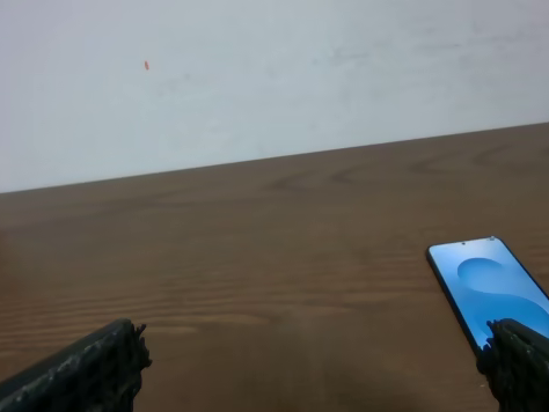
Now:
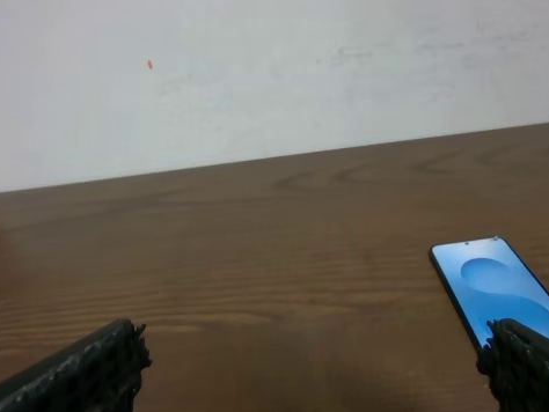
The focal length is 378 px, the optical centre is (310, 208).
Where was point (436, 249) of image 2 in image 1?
[432, 249]
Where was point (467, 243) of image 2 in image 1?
[464, 243]
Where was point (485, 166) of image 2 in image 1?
[482, 165]
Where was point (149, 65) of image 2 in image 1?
[146, 66]
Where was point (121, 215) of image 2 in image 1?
[117, 216]
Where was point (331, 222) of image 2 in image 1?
[328, 223]
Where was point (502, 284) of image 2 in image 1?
[498, 283]
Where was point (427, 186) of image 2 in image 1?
[424, 186]
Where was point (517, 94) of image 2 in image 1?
[513, 94]
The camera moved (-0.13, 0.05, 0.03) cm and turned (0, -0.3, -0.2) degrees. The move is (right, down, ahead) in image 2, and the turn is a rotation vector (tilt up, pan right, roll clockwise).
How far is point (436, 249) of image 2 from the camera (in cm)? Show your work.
In image 1: (432, 249)
Lens distortion: small
Corrected for the turn = (432, 249) rotated by (0, 0.3, 0.2) degrees = (434, 249)
Parallax in x = 434 - 436 = -2 px, too small to triangulate
Depth by eye: about 36.2 cm
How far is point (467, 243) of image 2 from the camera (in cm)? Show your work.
In image 1: (464, 243)
Lens distortion: small
Corrected for the turn = (464, 243) rotated by (0, 0.3, 0.2) degrees = (466, 244)
Parallax in x = 466 - 467 = -1 px, too small to triangulate
Depth by eye: about 36.4 cm
